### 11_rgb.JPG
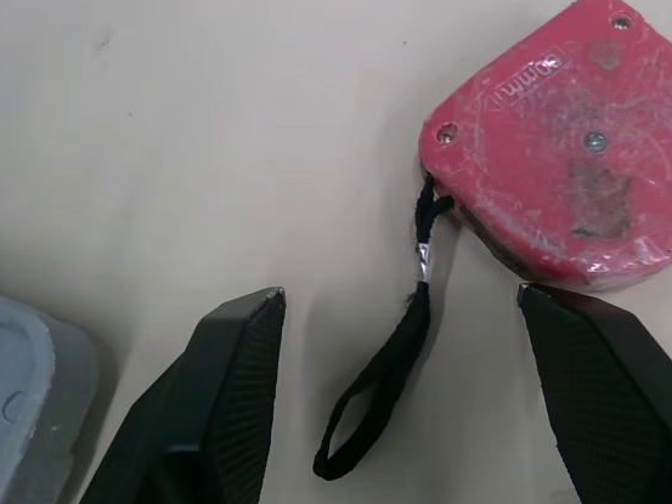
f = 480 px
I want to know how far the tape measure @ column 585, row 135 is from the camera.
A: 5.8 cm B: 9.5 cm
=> B
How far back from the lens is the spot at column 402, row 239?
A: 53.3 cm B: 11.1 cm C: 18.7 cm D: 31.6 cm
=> B
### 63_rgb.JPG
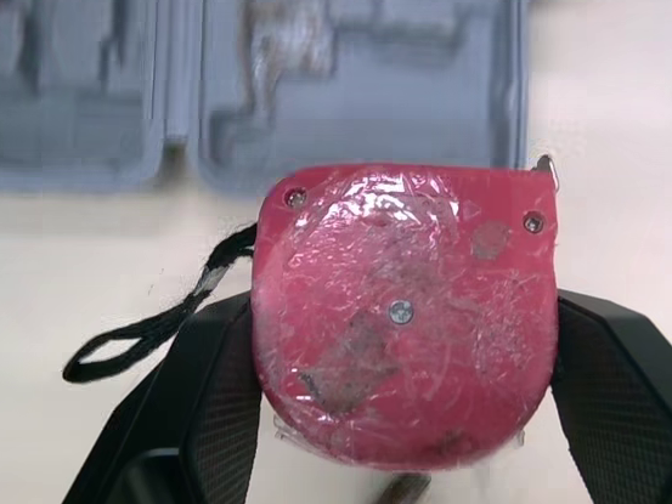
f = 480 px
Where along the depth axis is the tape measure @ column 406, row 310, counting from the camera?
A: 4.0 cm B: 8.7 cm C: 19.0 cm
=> B
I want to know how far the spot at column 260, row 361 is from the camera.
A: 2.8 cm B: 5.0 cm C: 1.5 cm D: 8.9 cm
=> D
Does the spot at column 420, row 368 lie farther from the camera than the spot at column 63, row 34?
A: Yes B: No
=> B
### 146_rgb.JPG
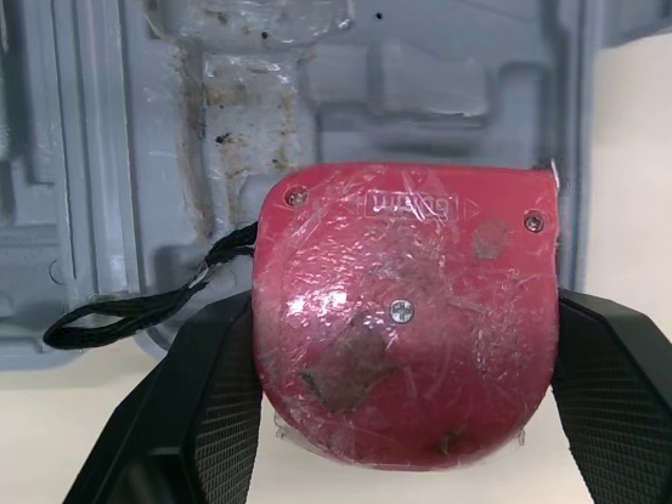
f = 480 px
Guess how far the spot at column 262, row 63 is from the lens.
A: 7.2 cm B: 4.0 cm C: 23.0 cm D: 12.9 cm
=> D
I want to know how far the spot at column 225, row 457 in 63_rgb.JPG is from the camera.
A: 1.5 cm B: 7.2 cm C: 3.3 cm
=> B
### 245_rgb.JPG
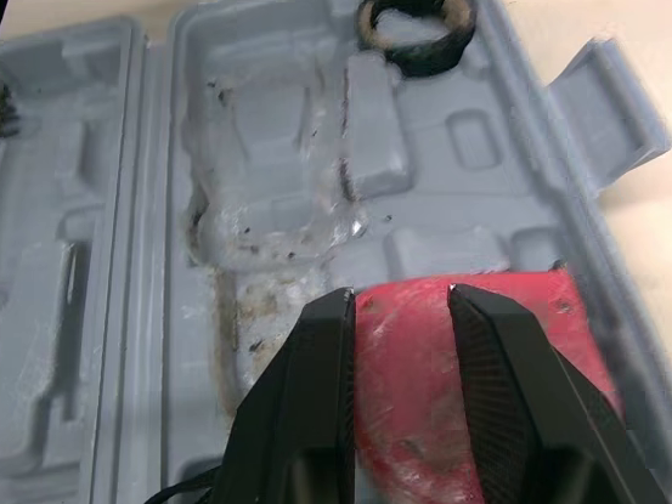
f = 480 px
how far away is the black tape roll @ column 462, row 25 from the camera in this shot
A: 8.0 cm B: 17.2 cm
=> B
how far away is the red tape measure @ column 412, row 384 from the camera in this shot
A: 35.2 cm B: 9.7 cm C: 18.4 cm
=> B
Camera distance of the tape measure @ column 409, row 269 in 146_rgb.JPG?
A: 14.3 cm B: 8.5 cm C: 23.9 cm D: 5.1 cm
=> B
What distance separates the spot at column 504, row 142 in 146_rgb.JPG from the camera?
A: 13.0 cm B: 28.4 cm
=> A
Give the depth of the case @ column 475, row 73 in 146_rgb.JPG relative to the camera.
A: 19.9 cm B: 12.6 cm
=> B
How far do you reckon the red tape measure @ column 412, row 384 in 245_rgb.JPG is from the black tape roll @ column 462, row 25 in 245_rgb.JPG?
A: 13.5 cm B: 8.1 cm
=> A
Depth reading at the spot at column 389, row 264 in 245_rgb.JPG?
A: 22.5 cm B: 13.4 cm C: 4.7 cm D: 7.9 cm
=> B
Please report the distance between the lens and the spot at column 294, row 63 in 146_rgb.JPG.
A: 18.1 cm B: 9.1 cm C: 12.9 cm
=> C
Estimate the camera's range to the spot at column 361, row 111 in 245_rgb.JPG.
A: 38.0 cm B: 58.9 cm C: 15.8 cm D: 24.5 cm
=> C
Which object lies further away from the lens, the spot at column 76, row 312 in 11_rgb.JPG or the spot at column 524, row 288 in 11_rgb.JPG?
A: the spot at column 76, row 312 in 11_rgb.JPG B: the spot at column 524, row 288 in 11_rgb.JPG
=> A
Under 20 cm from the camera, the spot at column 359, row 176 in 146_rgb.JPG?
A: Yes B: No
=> A
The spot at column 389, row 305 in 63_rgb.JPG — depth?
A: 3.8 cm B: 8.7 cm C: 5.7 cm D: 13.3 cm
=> B
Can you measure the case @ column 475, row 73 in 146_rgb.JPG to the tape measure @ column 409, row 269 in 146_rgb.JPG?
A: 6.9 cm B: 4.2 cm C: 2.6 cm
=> A
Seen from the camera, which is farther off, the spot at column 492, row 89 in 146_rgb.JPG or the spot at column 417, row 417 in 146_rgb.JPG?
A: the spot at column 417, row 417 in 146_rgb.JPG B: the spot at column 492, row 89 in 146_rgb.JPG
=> B
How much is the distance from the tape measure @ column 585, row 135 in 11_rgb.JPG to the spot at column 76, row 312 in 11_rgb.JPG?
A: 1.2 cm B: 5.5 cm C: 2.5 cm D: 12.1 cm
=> D
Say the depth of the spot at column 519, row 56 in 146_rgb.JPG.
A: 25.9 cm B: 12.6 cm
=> B
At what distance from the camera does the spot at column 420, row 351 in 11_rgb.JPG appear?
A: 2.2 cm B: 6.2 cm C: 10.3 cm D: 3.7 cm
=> C
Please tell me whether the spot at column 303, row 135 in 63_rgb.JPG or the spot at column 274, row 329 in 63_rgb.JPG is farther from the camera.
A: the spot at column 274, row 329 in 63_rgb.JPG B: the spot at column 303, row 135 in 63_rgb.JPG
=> B
